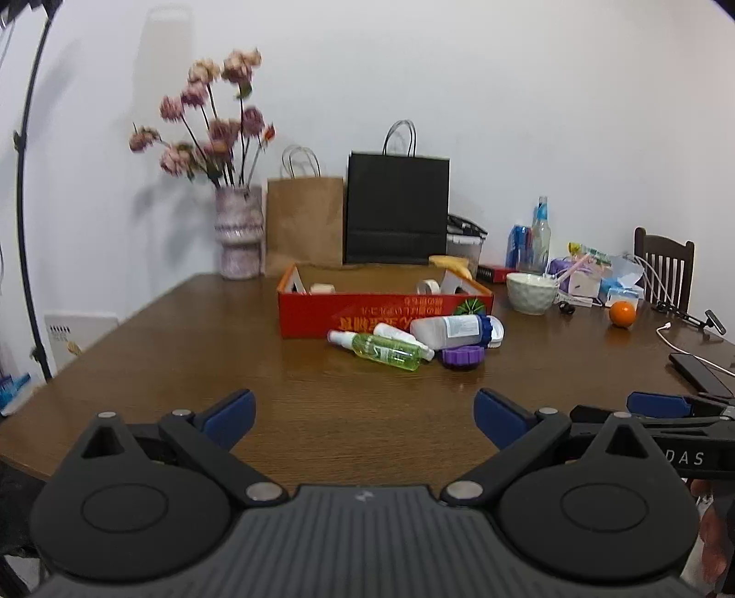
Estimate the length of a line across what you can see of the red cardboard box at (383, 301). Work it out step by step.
Actual span: about 32.7 cm
Edge pixels: (278, 301), (492, 301)
Span in the image = 492 - 278 = 214 px
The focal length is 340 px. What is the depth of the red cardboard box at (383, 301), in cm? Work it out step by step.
Depth = focal length * actual span / span in the image = 340 * 32.7 / 214 = 52.0 cm
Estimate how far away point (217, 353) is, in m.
0.44
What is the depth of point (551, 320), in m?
0.63
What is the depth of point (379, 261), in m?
0.86
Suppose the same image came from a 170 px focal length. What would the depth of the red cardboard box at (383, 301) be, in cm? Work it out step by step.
Depth = focal length * actual span / span in the image = 170 * 32.7 / 214 = 26.0 cm
